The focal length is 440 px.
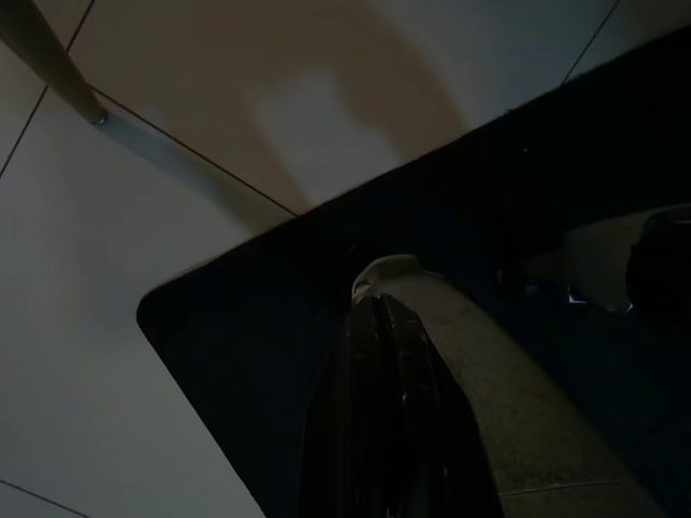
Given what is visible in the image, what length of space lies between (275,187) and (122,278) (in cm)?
25.2

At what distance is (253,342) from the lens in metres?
0.65

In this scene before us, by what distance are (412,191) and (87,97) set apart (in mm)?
422

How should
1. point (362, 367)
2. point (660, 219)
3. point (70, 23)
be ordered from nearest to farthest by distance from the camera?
1. point (362, 367)
2. point (660, 219)
3. point (70, 23)

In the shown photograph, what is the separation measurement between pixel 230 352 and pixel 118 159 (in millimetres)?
311

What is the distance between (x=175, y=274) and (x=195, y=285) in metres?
0.03

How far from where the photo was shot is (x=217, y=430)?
2.155 ft

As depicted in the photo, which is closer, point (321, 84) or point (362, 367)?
point (362, 367)

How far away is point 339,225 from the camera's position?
2.099 ft

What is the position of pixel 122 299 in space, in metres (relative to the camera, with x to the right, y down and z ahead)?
(-0.322, 0.059, 0.622)

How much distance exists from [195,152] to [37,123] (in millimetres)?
205

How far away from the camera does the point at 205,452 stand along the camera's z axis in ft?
2.17

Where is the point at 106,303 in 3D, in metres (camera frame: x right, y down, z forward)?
(-0.344, 0.065, 0.620)

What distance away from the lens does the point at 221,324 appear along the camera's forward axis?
2.098ft

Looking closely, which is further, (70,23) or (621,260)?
(70,23)

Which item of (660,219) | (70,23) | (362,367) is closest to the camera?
(362,367)

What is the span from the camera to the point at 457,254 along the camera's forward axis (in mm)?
657

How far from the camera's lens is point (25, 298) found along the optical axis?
60.7cm

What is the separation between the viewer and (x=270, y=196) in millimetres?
625

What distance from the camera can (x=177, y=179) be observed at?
1.994ft

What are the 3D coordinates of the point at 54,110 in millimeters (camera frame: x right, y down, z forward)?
(-389, -195, 577)

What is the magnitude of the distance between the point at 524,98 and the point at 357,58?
0.824 feet

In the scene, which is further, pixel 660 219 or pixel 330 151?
pixel 330 151
